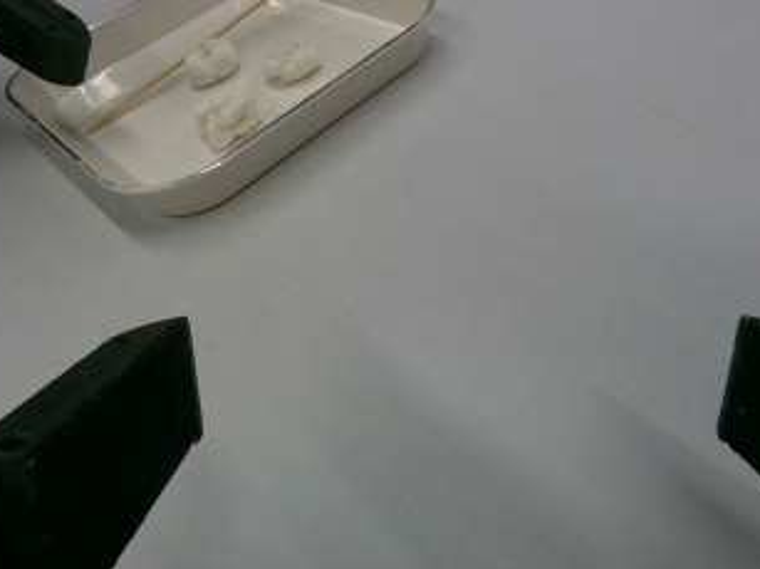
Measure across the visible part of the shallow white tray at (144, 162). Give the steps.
True size ~ 15.8 cm
Opposite edges: (49, 157), (413, 61)
Size in pixels = sqrt((413 - 49)**2 + (157 - 61)**2) = 376 px
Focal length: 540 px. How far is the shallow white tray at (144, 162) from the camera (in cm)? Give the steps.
Distance from the camera = focal length * true size / size in pixels = 540 * 15.8 / 376 = 22.7 cm
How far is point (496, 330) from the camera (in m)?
0.137
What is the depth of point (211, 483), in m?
0.124
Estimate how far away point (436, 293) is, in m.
0.148
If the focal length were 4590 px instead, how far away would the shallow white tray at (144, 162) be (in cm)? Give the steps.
Distance from the camera = focal length * true size / size in pixels = 4590 * 15.8 / 376 = 192.9 cm
